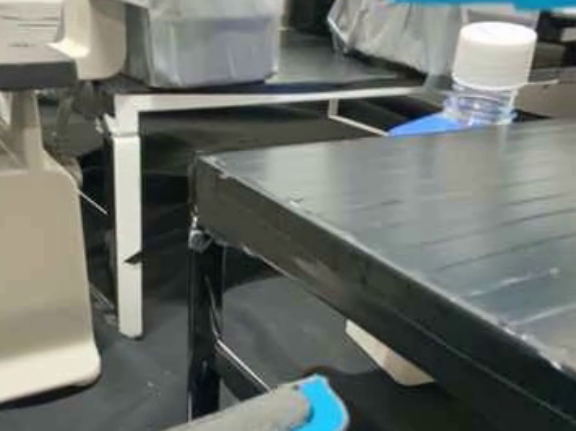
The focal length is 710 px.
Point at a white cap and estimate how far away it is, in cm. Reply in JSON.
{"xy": [495, 51], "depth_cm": 36.4}
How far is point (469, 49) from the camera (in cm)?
37.0
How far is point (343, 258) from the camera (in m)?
0.217
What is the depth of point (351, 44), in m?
0.543
